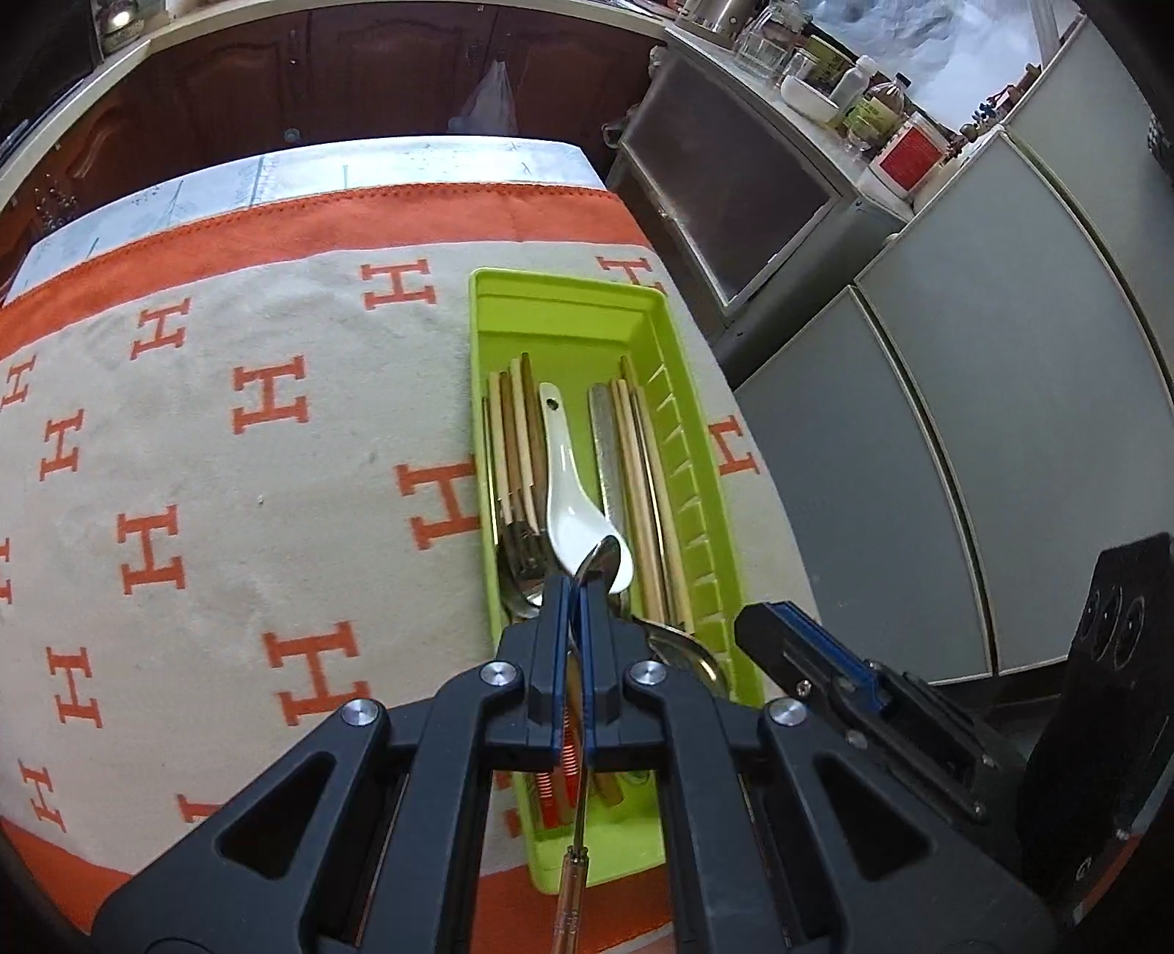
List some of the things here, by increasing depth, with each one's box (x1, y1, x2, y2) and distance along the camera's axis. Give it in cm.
- metal fork: [497, 520, 556, 619], 20.0 cm
- white ceramic spoon: [539, 382, 633, 594], 20.4 cm
- wooden chopstick: [621, 355, 694, 634], 22.6 cm
- wooden chopstick: [611, 378, 668, 622], 23.4 cm
- wooden chopstick: [487, 372, 513, 529], 23.5 cm
- wooden chopstick: [508, 357, 539, 531], 23.9 cm
- wooden chopstick: [521, 352, 548, 531], 24.2 cm
- green plastic tray: [470, 269, 763, 894], 28.0 cm
- clear plastic bag: [448, 61, 518, 136], 72.4 cm

